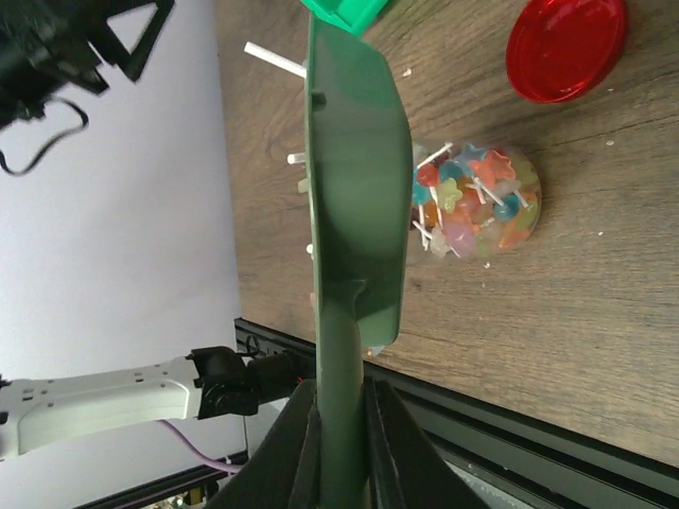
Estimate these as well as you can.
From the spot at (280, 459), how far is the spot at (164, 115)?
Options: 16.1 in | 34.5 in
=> 34.5 in
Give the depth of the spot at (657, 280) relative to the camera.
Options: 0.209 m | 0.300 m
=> 0.209 m
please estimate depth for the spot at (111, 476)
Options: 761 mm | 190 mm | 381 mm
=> 761 mm
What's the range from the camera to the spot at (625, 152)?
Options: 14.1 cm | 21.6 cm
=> 21.6 cm
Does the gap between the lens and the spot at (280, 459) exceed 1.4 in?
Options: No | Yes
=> Yes
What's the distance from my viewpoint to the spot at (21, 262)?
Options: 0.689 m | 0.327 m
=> 0.689 m
